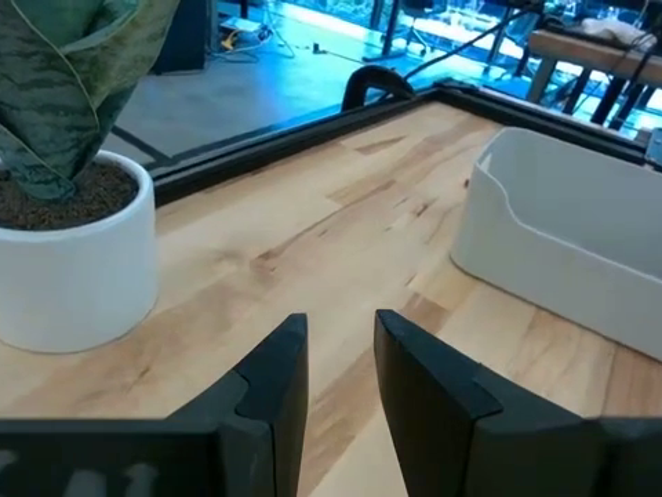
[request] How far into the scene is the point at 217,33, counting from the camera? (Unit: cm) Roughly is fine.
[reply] 376
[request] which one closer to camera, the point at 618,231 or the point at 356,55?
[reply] point at 618,231
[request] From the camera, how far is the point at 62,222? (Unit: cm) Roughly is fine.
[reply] 20
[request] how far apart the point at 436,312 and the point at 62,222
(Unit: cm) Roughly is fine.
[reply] 23
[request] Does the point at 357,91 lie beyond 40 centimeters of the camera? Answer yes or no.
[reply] Yes
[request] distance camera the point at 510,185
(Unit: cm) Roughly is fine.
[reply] 46
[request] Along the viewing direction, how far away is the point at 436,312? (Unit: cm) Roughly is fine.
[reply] 31
